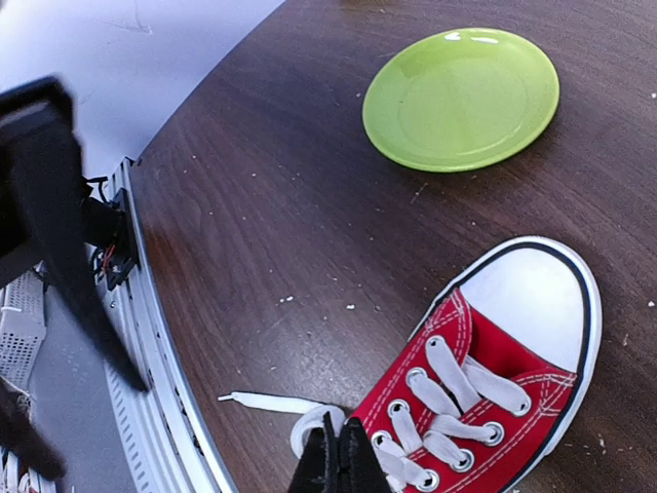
**Is the gap between the camera and the spot at pixel x=99, y=479 smaller than 0.2 metres?**
no

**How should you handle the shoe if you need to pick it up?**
Grip the shoe firmly by its body and keep your fingers from snagging on the loose laces.

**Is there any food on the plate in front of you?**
No, the plate is empty.

**I need the actual distance from the green plate at x=462, y=98 to the spot at pixel x=99, y=479, not the on-screen one. Use m.**
0.538 metres

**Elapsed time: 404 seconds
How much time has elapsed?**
404 seconds

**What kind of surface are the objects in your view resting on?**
They are resting on a dark brown tabletop with a wood-grain look.

